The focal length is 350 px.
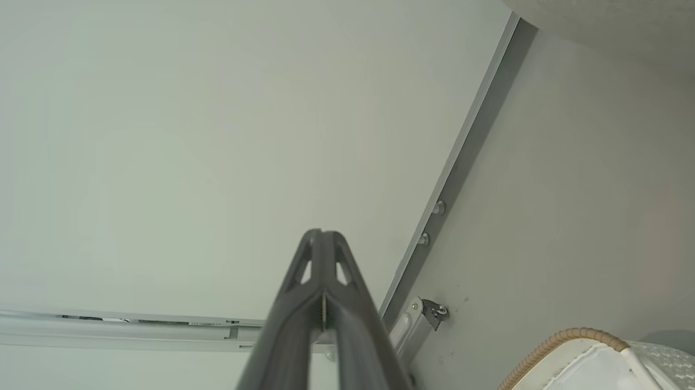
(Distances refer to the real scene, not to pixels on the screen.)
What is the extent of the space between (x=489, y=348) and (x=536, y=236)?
236 mm

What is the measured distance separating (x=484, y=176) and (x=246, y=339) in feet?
2.21

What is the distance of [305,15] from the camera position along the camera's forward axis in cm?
56.6

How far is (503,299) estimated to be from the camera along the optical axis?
2.155 feet

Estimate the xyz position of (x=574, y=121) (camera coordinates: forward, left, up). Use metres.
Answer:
(0.573, -0.355, 0.116)

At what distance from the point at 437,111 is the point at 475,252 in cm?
30.6

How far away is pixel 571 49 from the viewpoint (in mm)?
594

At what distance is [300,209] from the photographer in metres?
0.75

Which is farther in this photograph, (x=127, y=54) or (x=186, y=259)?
(x=186, y=259)

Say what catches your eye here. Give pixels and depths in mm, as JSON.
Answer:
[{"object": "basket", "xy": [536, 362], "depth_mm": 411}]

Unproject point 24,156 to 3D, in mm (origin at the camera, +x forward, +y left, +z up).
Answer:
(553, 583, 72)

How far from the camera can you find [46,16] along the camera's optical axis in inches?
18.60

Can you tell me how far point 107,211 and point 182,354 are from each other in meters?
0.35

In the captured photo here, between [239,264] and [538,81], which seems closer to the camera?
[538,81]

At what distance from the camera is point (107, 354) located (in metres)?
0.66

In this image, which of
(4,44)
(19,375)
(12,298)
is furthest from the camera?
(12,298)

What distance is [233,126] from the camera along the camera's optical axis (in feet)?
2.07

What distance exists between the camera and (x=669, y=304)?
0.41 meters
